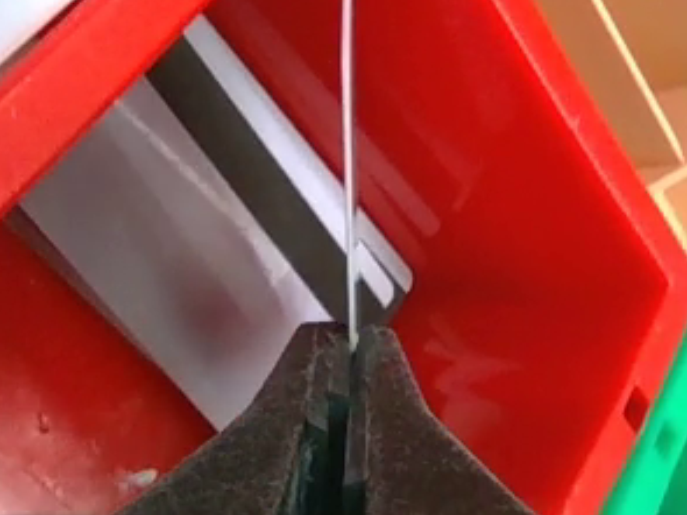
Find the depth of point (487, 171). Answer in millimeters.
194 millimetres.

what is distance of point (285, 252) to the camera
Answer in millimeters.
216 millimetres.

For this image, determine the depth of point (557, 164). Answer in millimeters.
182 millimetres.

